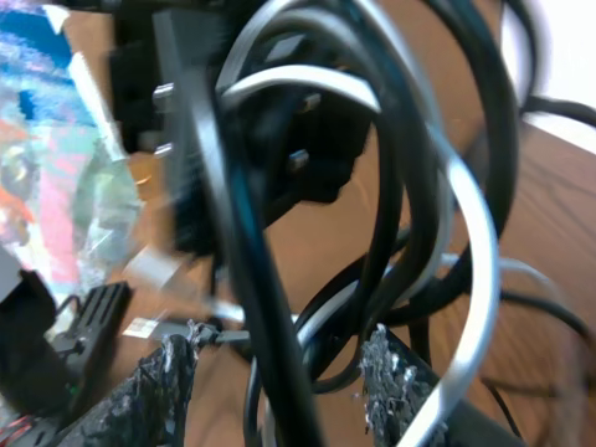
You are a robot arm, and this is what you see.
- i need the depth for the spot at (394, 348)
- Somewhere near 8.3 cm.
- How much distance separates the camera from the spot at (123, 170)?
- About 90.4 cm from the camera.
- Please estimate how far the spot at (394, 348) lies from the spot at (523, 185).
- 61.9 cm or so.
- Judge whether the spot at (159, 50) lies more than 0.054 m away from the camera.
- Yes.
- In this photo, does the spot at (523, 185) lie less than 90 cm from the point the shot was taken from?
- Yes.
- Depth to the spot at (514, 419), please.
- Maybe 33.1 cm.
